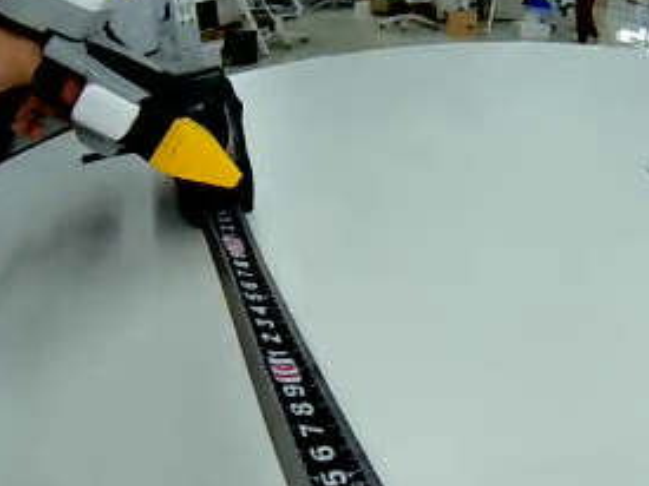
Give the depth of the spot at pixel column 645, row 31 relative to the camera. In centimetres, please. ~410.3 cm
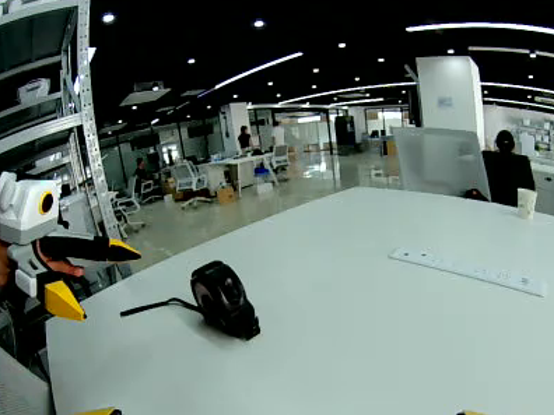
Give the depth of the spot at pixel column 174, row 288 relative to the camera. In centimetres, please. ~51.2 cm
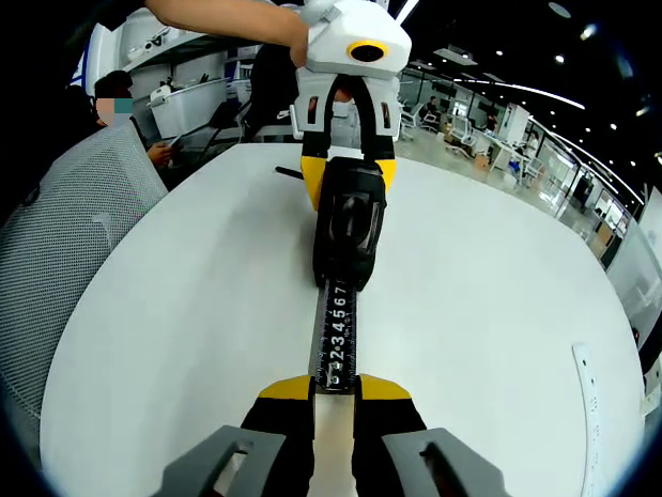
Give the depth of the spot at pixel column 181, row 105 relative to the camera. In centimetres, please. ~74.0 cm
